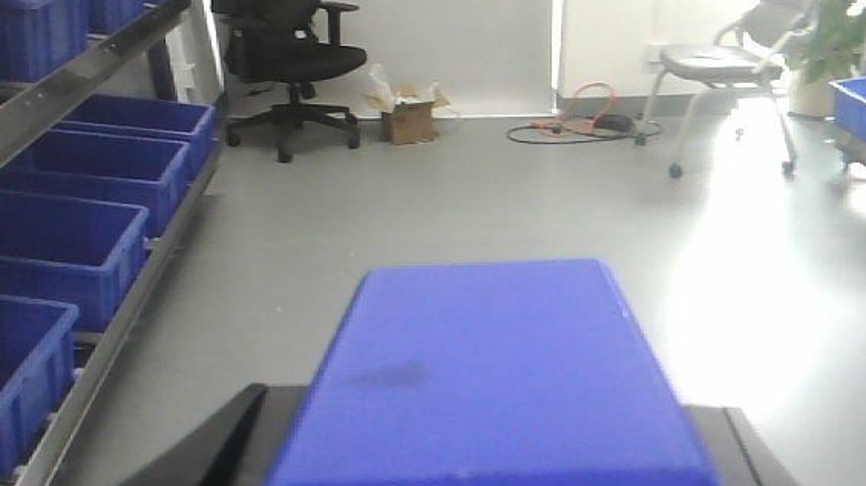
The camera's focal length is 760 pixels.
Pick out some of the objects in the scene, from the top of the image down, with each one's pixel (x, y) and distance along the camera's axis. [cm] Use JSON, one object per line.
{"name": "cardboard box", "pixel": [410, 120], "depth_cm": 346.7}
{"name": "blue plastic bin", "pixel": [193, 124], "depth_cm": 262.8}
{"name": "orange cable", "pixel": [557, 126], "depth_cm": 366.5}
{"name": "blue plastic bin", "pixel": [149, 174], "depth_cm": 229.9}
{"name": "blue plastic bin", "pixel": [83, 253], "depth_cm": 189.6}

